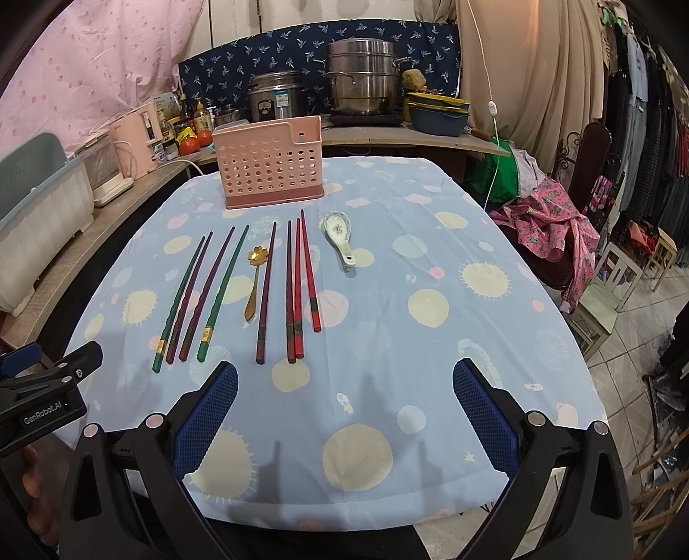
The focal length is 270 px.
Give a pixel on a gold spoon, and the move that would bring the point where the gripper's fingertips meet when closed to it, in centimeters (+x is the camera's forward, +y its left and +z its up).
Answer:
(255,280), offset (17.8, 11.0, 4.7)

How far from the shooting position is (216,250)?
1.162 ft

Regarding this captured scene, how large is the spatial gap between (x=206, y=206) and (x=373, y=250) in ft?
1.160

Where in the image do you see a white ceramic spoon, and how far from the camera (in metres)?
(340,237), 0.357 metres

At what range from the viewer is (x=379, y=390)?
0.208m

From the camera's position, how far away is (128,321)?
0.260 metres

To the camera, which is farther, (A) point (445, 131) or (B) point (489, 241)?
(A) point (445, 131)

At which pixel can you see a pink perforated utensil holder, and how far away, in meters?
(272, 170), 0.411 meters

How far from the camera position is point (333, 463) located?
0.542 feet

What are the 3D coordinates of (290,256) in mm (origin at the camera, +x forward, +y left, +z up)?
(333, 71, 42)

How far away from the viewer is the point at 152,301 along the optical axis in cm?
28.5

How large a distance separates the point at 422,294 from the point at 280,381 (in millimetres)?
170

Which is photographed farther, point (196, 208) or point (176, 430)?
point (196, 208)

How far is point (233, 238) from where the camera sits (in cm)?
37.5

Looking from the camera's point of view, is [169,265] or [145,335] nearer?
[145,335]

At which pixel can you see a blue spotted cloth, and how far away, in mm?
[431,302], 274 mm

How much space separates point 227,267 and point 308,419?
8.91 inches

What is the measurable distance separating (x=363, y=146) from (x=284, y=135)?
1.537ft

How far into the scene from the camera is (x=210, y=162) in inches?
28.97

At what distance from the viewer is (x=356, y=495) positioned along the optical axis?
0.483 ft

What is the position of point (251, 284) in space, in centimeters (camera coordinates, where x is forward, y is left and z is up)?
(30.2, 11.2, 0.6)
